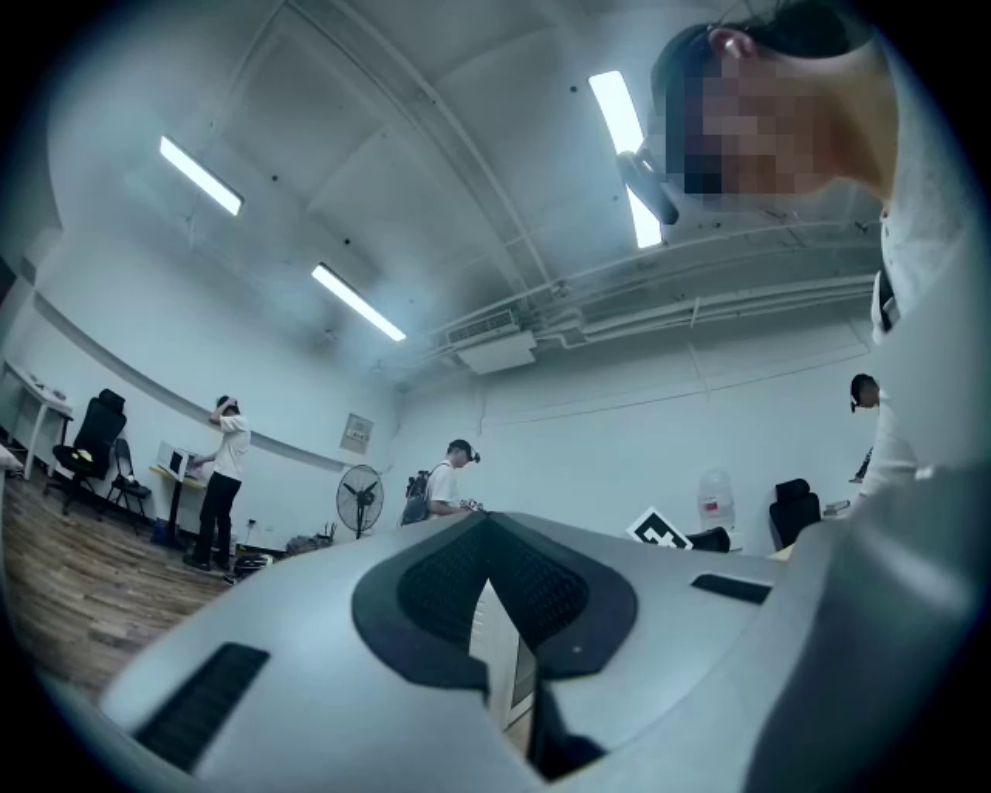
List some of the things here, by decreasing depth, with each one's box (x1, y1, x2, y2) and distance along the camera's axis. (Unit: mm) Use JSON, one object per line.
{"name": "white air conditioner", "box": [457, 331, 537, 375], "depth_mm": 2749}
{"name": "black standing fan", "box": [336, 465, 384, 539], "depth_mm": 2467}
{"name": "white air conditioner", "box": [446, 310, 520, 348], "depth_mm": 2444}
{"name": "ceiling light", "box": [311, 263, 406, 342], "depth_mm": 1768}
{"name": "dark backpack", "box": [401, 465, 440, 525], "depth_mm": 1532}

